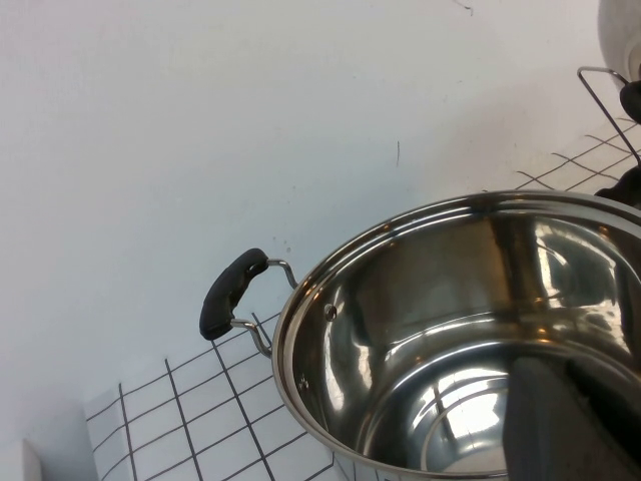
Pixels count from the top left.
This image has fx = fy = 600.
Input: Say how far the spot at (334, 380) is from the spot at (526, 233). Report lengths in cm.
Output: 16.9
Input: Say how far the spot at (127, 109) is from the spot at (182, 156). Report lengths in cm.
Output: 6.2
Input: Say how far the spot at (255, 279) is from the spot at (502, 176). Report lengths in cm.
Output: 31.3
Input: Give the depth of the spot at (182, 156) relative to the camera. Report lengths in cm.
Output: 54.8
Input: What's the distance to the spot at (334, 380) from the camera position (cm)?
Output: 42.3
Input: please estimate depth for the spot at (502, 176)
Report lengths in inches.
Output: 27.9
